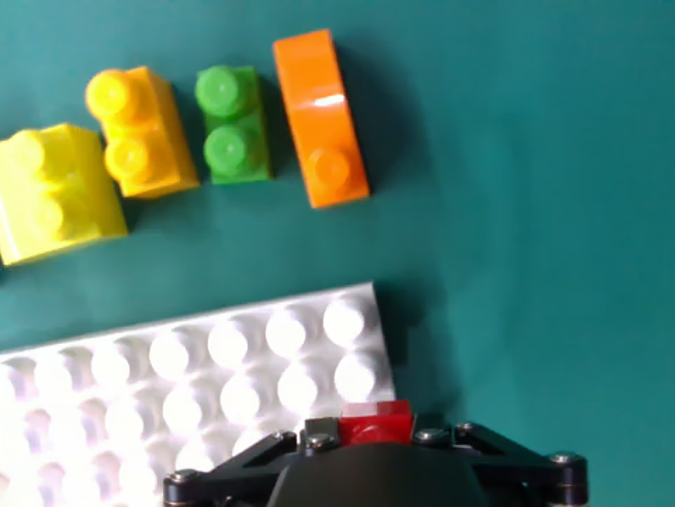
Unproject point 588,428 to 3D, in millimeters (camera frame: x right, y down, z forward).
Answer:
(153, 107, 378)

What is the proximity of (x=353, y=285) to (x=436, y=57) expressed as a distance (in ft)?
0.469

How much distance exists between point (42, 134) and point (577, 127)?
295 millimetres

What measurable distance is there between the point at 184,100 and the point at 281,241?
10.0 centimetres

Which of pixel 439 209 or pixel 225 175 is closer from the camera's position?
pixel 225 175

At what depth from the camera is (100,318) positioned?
39.4 centimetres

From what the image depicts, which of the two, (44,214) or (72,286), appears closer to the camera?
(44,214)

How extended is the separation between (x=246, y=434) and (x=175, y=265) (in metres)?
0.109

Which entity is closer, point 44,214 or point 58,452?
point 44,214

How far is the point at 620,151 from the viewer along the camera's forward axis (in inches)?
14.52

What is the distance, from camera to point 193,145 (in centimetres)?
38.5

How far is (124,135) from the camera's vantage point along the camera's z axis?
1.114 feet

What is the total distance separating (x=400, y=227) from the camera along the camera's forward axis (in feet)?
1.246

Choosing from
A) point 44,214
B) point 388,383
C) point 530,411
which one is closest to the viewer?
point 44,214

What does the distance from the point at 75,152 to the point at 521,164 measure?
25.0 centimetres

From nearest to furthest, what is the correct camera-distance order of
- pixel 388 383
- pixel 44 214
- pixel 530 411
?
pixel 44 214 < pixel 388 383 < pixel 530 411

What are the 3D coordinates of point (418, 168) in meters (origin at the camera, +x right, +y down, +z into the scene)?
(0.048, -0.051, 0.377)

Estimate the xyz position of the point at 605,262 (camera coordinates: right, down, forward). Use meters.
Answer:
(0.161, 0.005, 0.373)

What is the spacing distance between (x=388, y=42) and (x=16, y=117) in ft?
0.734

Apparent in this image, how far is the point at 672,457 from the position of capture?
37.6 centimetres

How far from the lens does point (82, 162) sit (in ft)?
1.172

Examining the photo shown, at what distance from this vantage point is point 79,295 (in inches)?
15.52

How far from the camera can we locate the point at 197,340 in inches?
14.05
